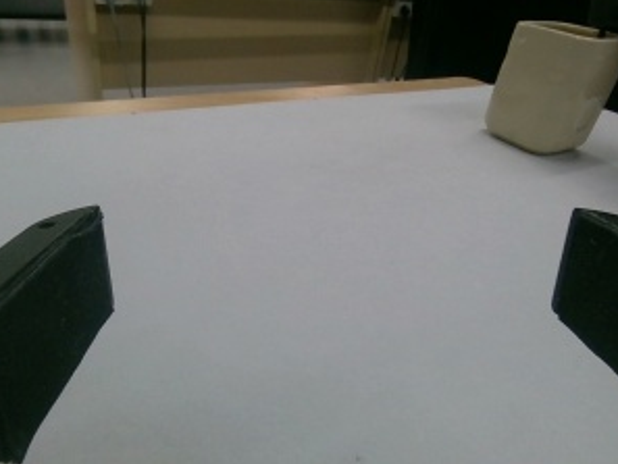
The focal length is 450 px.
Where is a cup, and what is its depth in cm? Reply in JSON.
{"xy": [564, 61], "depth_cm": 38.4}
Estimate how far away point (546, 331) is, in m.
0.224
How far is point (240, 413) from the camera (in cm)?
16.9
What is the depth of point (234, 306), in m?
0.216
